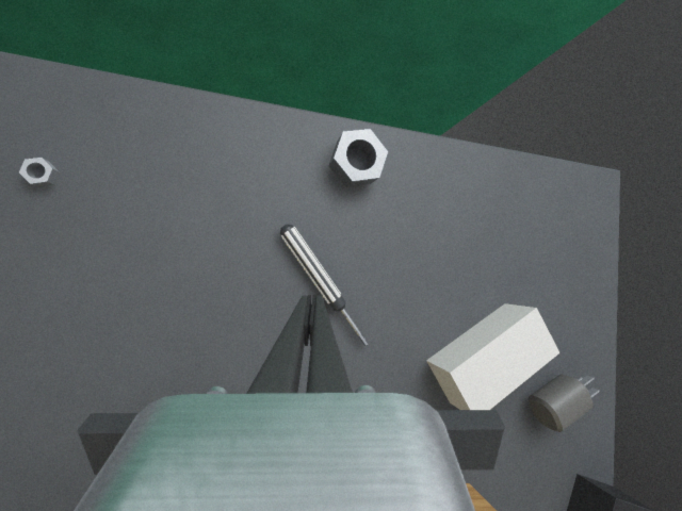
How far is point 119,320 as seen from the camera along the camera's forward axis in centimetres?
23.7

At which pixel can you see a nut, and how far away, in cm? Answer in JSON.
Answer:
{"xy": [364, 146], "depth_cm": 27.5}

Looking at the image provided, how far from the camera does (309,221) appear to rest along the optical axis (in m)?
0.272

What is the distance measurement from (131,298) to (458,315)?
25.8 cm

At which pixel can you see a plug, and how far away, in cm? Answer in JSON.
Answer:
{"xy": [562, 401], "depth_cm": 28.9}

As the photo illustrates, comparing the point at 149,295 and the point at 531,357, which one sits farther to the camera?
the point at 531,357

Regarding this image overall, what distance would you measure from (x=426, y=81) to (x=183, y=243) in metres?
0.483

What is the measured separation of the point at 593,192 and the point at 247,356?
14.29 inches

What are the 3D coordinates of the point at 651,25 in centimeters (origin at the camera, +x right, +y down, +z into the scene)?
(118.4, -87.9, 130.4)

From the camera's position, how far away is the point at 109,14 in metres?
0.458

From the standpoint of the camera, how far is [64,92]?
9.24 inches

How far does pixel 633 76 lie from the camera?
4.164 feet

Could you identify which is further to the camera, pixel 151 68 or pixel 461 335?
pixel 151 68

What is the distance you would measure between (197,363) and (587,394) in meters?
0.321

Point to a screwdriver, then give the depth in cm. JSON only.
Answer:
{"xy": [317, 274], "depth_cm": 25.9}

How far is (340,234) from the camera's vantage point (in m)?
0.278

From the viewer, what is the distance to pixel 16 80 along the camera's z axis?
228 mm

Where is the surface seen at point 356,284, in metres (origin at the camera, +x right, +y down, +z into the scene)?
(0.013, 0.024, 0.279)

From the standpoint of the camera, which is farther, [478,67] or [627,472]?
[627,472]

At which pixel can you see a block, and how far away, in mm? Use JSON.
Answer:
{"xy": [493, 358], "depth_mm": 266}

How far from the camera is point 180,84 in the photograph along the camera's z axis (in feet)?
2.041
